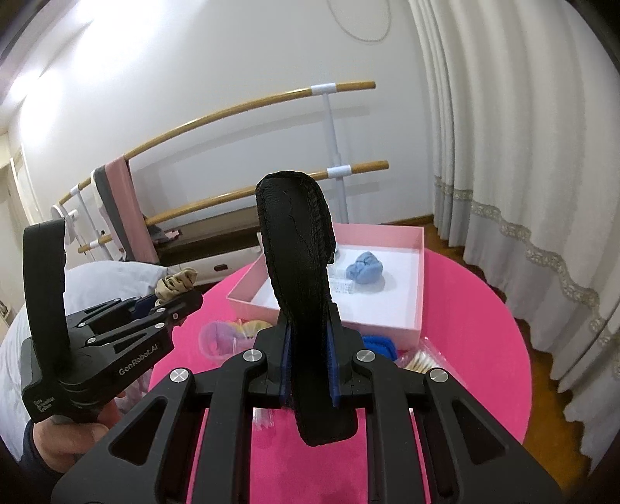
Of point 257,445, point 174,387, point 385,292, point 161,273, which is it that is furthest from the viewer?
point 161,273

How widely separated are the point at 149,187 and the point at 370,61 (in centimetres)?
180.0

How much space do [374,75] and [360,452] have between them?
1.737m

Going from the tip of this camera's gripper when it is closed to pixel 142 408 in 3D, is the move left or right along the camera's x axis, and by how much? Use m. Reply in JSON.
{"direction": "left", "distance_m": 0.049}

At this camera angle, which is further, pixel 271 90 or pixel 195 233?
pixel 195 233

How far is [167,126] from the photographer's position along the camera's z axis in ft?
4.192

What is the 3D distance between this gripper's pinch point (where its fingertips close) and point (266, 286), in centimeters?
31.3

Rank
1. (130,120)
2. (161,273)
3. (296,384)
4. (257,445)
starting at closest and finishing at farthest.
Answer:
(296,384)
(257,445)
(161,273)
(130,120)

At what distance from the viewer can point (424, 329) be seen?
0.289 m

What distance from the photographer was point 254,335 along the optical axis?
0.281 m

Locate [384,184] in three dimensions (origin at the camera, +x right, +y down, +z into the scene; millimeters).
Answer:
(566, -476, 1643)

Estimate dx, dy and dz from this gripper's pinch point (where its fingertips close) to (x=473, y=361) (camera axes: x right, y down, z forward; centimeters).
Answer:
(20.8, 10.4, 9.4)

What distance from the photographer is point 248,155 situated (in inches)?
57.50

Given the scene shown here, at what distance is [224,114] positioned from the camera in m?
1.086

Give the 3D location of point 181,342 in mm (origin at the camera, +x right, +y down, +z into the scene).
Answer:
(-219, 162, 351)

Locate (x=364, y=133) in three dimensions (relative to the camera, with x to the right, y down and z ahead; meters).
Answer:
(0.383, -0.777, 1.437)

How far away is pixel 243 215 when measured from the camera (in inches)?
61.19

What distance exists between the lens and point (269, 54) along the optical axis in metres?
1.105

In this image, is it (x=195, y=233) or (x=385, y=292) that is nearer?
(x=385, y=292)

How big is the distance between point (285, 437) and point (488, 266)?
138.0cm

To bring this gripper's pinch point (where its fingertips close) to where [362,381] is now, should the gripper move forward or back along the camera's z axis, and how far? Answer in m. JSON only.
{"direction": "back", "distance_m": 0.061}

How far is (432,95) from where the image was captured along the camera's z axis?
1.119 m

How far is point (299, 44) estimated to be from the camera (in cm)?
108.0

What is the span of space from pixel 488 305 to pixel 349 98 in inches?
57.77

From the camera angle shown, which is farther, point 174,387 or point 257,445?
point 257,445

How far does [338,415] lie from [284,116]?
1.555 m

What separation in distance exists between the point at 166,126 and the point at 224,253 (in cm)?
98.3
